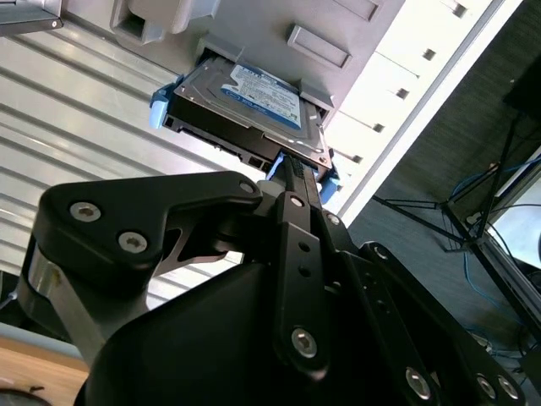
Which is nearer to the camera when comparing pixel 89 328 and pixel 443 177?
pixel 89 328

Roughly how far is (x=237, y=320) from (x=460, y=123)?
132.8 centimetres

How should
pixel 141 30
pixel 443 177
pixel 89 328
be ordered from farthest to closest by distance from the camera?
1. pixel 443 177
2. pixel 141 30
3. pixel 89 328

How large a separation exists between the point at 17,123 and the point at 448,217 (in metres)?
1.309

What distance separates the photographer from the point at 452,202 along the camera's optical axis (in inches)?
46.72

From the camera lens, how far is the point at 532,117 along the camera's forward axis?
113.1cm

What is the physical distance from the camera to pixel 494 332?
173.6 cm

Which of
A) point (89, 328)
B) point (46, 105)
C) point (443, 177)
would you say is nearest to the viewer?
point (89, 328)

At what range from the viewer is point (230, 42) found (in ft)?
0.984

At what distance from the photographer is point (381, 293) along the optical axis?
0.088 meters

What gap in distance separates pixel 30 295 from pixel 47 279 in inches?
0.45

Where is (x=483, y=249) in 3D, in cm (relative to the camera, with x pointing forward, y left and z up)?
(100.9, -65.3, -14.9)

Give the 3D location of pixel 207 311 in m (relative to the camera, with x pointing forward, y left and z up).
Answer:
(0.069, 0.013, -0.023)

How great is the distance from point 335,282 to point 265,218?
0.030m

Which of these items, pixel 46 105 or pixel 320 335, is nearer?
pixel 320 335

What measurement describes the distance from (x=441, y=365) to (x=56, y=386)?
41.88 inches

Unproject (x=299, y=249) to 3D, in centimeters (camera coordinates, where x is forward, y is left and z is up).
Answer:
(9.2, -0.8, -1.3)

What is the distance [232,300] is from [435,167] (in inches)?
53.54

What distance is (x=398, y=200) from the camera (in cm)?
128.1

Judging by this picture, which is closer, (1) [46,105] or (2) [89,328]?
(2) [89,328]

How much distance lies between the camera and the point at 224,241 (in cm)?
11.0

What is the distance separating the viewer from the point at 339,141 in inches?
13.97

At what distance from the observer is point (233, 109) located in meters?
0.196
